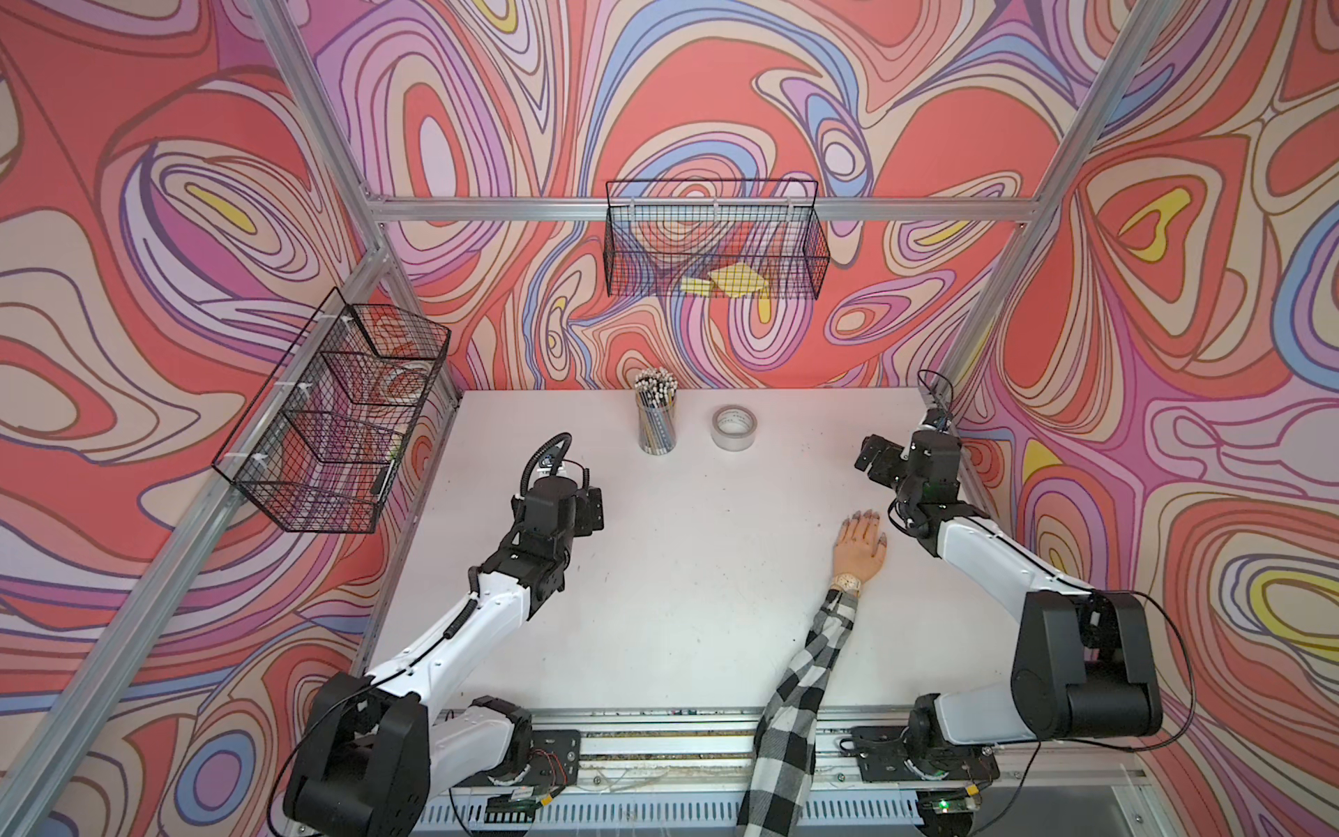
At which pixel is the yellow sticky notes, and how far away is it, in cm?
(734, 280), 93.2 cm
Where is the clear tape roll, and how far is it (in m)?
(732, 427), 1.151 m
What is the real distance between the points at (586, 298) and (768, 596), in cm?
70.2
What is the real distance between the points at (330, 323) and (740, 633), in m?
0.829
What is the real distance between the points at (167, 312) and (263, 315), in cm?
13.8
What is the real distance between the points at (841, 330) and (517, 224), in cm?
71.3
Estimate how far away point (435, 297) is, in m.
1.065
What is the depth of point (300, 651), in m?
0.769
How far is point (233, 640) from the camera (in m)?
0.649
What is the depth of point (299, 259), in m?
0.765
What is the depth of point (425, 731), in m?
0.428
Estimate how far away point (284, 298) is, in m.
0.733
